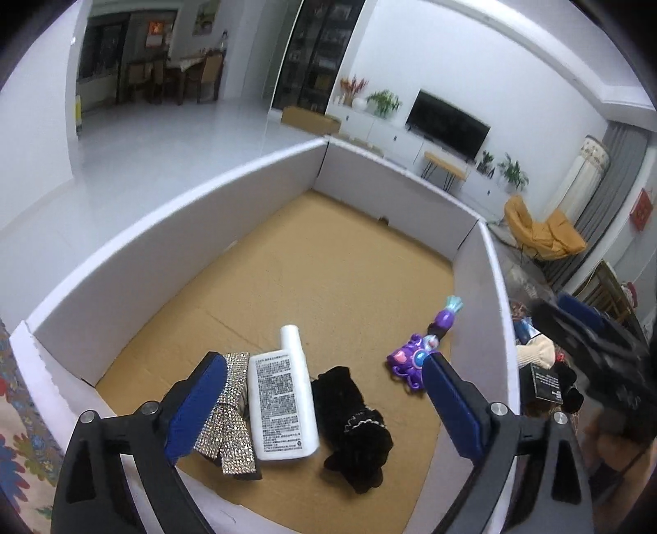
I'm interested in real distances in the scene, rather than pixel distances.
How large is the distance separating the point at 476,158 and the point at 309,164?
9.184ft

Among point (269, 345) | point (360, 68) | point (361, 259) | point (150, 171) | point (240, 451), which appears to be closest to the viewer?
point (240, 451)

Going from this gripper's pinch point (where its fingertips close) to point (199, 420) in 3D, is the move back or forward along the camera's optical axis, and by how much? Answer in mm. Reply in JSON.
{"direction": "back", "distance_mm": 53}

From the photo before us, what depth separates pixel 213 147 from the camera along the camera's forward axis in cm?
164.5

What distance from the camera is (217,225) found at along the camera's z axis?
0.26 m

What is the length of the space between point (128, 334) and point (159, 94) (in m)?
4.32

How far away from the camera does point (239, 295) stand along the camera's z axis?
0.853 ft

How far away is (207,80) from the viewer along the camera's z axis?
2.52 m

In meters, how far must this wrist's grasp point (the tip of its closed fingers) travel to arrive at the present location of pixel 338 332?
0.14

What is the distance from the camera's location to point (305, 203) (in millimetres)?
418

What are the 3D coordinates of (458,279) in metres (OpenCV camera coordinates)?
(0.219, -0.007, 0.366)

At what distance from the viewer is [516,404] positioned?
0.425ft

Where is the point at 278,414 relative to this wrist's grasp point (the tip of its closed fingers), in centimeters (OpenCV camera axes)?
(-3.0, 5.4, 2.3)

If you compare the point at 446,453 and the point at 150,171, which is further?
the point at 150,171

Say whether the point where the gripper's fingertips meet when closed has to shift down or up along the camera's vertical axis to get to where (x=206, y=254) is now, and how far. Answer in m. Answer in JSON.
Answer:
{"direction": "up", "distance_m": 0.067}

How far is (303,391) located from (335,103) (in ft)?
10.47

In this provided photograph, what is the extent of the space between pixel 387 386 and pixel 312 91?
3344 mm

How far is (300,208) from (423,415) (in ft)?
1.13

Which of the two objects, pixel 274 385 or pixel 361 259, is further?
pixel 361 259

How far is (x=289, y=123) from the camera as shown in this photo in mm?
2489

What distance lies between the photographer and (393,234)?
434 millimetres

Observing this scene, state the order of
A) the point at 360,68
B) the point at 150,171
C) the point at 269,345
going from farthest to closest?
the point at 360,68
the point at 150,171
the point at 269,345

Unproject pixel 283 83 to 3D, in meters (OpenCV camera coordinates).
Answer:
(-0.511, -2.613, 2.512)

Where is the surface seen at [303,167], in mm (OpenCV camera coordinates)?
(-30, -185, 373)

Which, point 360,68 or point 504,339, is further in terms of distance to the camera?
point 360,68

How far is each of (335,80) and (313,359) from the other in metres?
3.23

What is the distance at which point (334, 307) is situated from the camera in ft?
0.94
